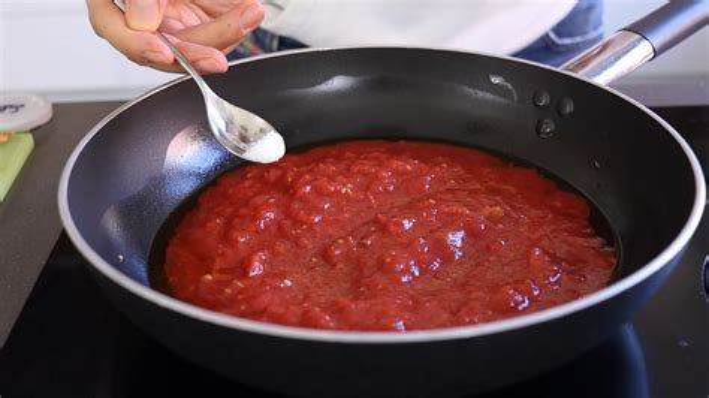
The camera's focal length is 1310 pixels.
The longest visible dimension of the pan rim is 0.270 m.
Relative to the camera, the pan rim sits at a depth of 0.552 m.
